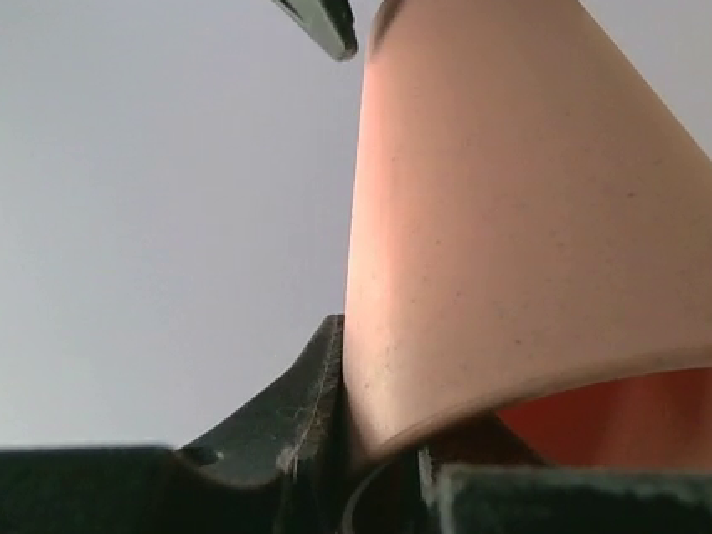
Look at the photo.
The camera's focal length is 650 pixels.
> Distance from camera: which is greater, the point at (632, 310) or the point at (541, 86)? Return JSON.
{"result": "point at (541, 86)"}
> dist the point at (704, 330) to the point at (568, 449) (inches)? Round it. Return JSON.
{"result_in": 3}
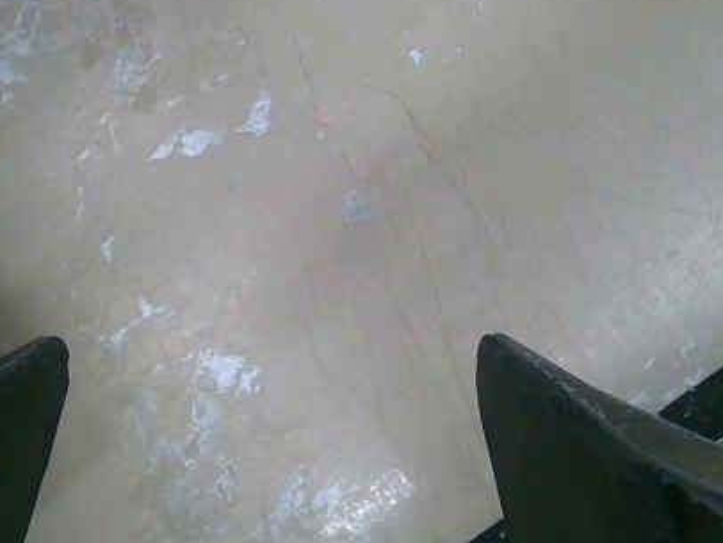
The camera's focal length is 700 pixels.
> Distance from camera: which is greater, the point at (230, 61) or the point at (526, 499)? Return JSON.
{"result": "point at (230, 61)"}
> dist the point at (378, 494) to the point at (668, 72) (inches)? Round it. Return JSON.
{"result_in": 11}
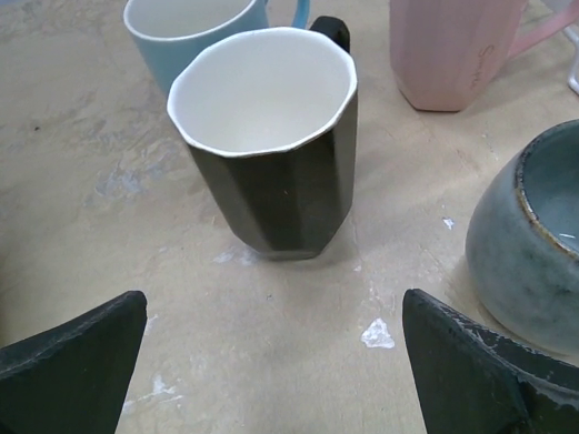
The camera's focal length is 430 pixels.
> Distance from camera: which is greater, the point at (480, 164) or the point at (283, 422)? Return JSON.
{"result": "point at (480, 164)"}
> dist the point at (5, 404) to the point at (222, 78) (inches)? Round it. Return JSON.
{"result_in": 7}
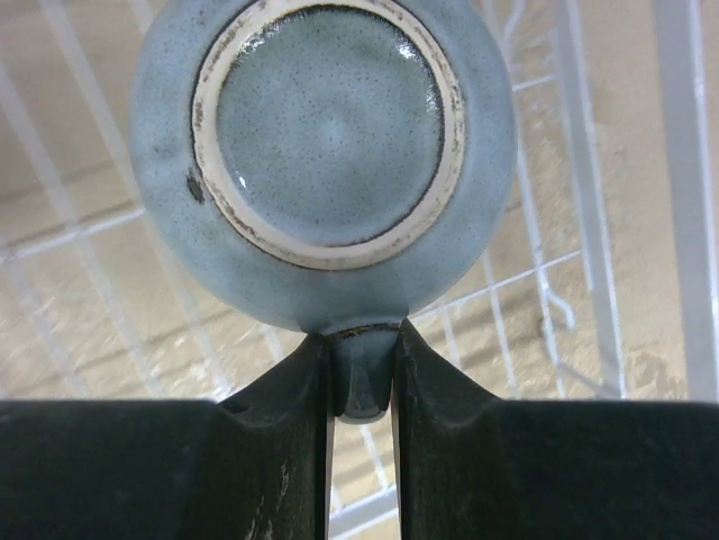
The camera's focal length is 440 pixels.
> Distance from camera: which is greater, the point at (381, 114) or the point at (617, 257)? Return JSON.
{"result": "point at (617, 257)"}
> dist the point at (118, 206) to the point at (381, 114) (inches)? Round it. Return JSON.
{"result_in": 6}
